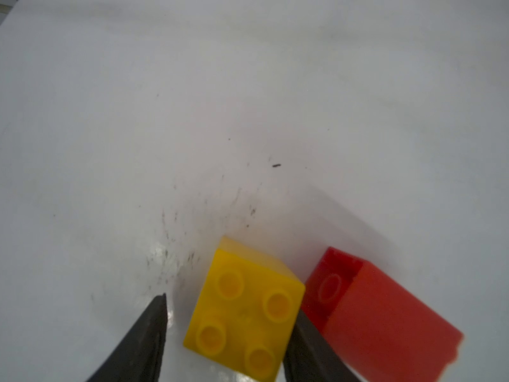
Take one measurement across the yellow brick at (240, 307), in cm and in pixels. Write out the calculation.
True size: about 3.2 cm
Edge pixels: (200, 293), (292, 327)
Size in pixels = sqrt((292 - 200)^2 + (327 - 293)^2) = 98 px
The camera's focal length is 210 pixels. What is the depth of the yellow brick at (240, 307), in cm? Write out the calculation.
Distance from the camera = focal length * true size / size in pixels = 210 * 3.2 / 98 = 6.9 cm
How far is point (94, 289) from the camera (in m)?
0.110
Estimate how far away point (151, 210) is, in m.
0.112
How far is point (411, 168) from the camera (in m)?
0.106
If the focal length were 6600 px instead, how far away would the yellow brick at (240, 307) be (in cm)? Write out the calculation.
Distance from the camera = focal length * true size / size in pixels = 6600 * 3.2 / 98 = 215.5 cm
